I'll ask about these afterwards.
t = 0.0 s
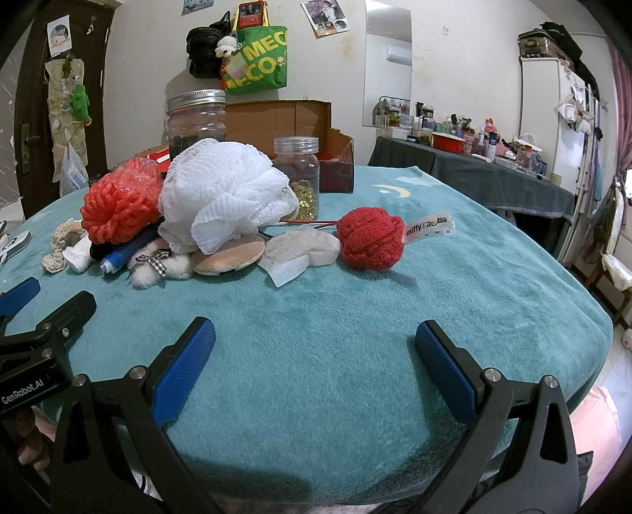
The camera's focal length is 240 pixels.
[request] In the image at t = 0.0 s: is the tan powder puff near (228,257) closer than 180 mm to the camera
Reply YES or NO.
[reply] YES
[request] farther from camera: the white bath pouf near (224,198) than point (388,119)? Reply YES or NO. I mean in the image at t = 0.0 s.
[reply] NO
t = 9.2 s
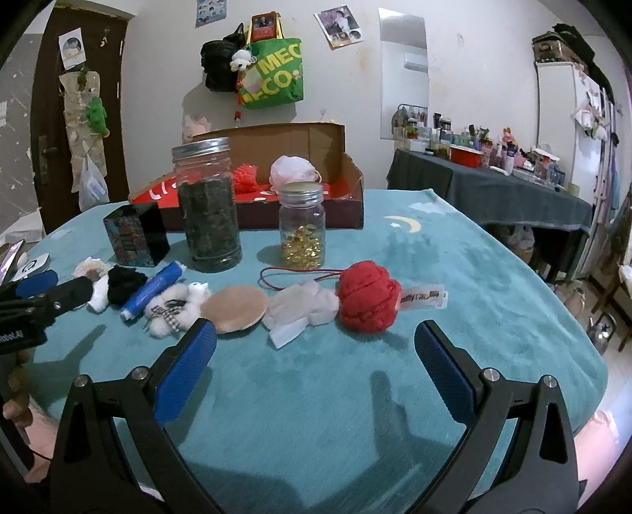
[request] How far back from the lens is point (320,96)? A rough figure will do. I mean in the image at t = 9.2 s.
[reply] 1140 mm or so.
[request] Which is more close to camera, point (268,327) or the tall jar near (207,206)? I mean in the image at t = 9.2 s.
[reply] Point (268,327) is closer to the camera.
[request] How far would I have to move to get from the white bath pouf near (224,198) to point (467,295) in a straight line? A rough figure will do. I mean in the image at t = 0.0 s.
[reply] Just about 157 mm.
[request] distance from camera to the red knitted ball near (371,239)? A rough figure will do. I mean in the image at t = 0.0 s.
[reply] That's 143 mm.
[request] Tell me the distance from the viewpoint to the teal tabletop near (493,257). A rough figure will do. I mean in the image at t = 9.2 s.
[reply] I'd estimate 242 mm.
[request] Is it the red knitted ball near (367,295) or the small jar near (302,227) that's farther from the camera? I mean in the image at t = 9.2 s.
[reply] The small jar is more distant.
